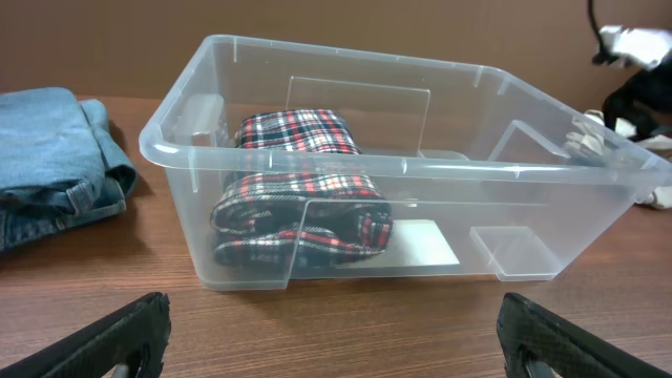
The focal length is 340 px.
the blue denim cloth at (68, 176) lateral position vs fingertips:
left: 19.6 cm
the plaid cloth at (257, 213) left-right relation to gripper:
left
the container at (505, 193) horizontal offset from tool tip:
right: 12.2 cm
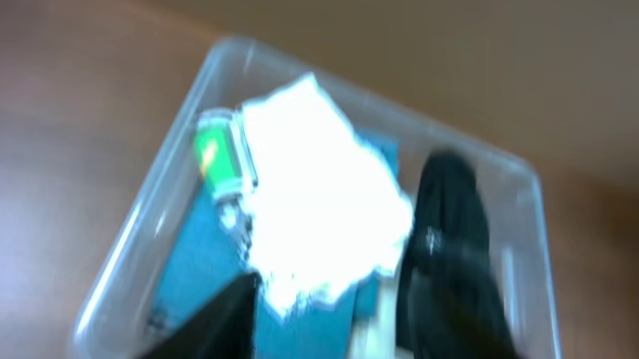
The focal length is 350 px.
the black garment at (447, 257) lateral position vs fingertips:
right: 10.6 cm
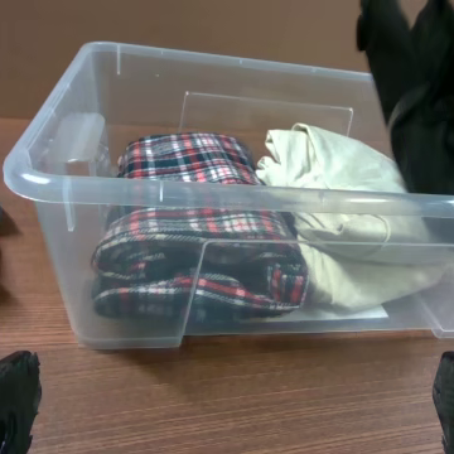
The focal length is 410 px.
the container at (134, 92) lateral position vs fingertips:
left: 10.9 cm
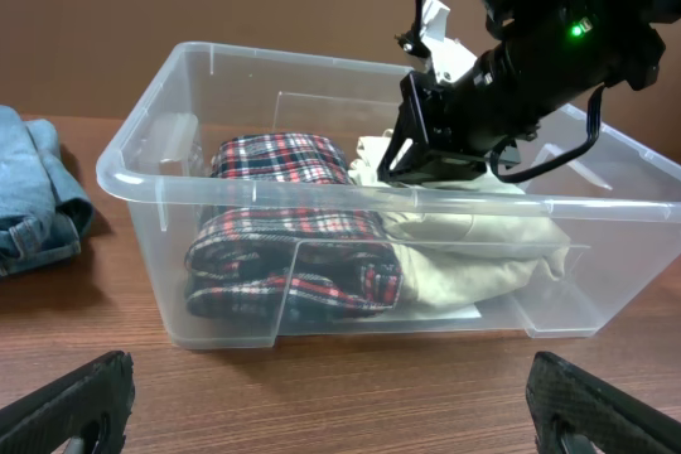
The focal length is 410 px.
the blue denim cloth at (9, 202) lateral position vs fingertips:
left: 21.3 cm
